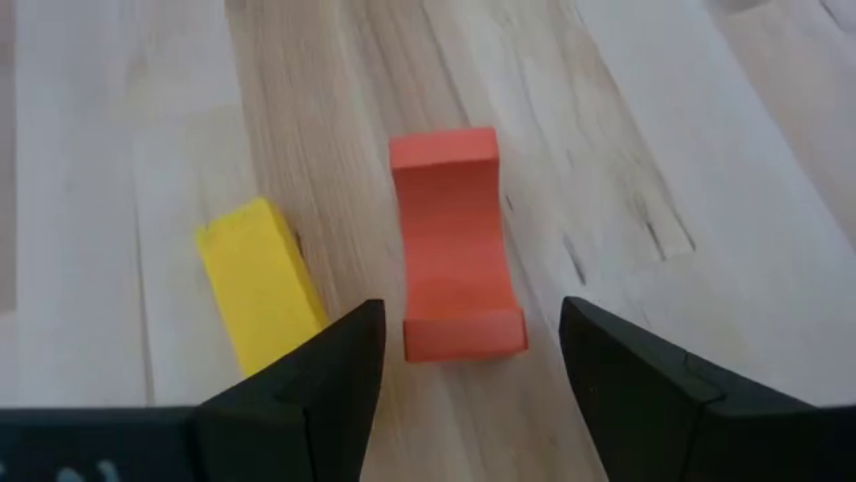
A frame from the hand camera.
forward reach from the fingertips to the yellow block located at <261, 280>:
0.7 inches
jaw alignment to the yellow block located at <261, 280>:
2.4 inches left, then 0.1 inches up
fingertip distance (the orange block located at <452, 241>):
1.2 inches
